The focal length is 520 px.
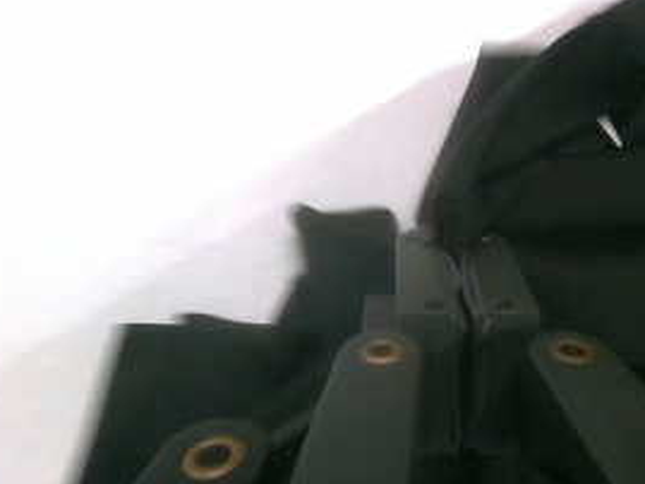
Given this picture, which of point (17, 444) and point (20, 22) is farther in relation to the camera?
point (20, 22)

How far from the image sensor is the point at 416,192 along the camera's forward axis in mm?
188

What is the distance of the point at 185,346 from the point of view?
0.132 meters

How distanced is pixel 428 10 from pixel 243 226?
0.492 ft

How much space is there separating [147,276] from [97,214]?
25mm

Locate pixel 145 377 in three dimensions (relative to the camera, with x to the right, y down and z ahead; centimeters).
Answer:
(-4.0, 3.1, 12.6)

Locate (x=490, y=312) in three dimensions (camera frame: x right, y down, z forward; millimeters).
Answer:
(24, 10, 73)

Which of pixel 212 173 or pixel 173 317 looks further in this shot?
pixel 212 173

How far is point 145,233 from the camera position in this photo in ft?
0.528

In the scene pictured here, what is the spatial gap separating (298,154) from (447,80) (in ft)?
0.271

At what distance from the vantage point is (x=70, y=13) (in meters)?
0.197

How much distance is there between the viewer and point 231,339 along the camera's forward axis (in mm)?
133

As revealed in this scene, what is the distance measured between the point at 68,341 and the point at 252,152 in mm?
80

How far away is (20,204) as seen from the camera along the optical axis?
6.24 inches

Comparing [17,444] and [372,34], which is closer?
[17,444]

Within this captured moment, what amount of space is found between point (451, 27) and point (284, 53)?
3.46 inches

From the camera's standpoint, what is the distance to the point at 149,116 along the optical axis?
7.16 inches

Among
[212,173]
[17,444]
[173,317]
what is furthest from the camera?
[212,173]

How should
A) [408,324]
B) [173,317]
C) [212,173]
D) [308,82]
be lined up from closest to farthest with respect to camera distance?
1. [408,324]
2. [173,317]
3. [212,173]
4. [308,82]

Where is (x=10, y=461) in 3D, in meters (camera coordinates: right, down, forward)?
(-0.070, 0.050, 0.128)

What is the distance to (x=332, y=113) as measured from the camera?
19.8 centimetres

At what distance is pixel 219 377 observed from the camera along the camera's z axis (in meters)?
0.121
